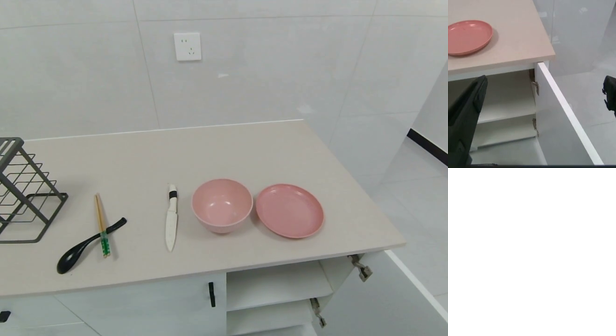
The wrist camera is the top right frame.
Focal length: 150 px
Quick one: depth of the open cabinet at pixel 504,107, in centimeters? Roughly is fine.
I'd estimate 72 centimeters.
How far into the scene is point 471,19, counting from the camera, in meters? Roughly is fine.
That's 0.55 meters.
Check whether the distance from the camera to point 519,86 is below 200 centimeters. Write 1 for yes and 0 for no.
1
